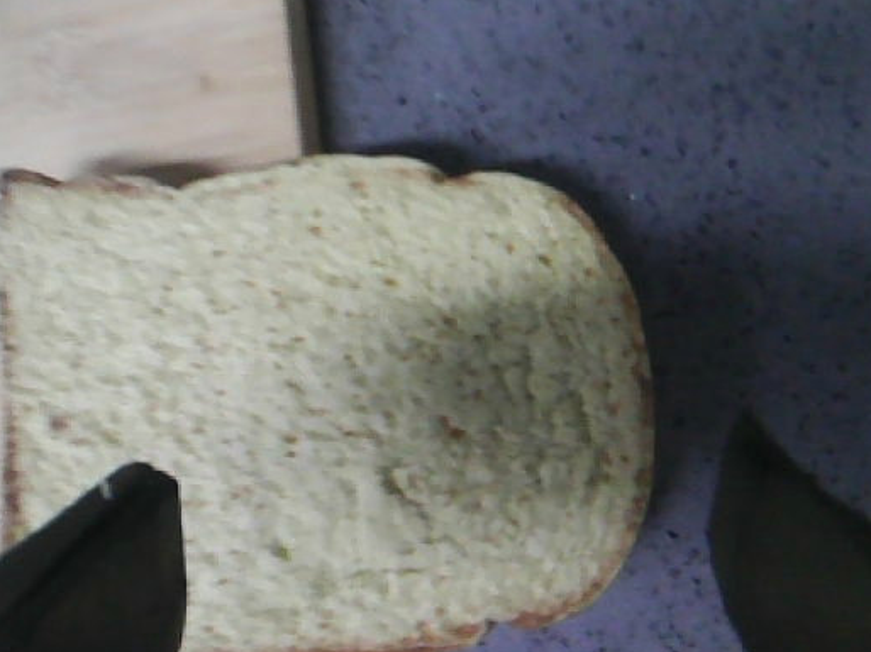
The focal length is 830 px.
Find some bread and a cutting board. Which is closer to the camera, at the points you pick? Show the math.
Bread: at (380, 363), depth ≈ 18.5 cm
Cutting board: at (146, 49), depth ≈ 21.2 cm
Compare the depths: 18.5 < 21.2
Closer: bread
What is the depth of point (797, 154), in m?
0.20
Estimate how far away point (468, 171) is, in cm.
21.4
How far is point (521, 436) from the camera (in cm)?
18.5
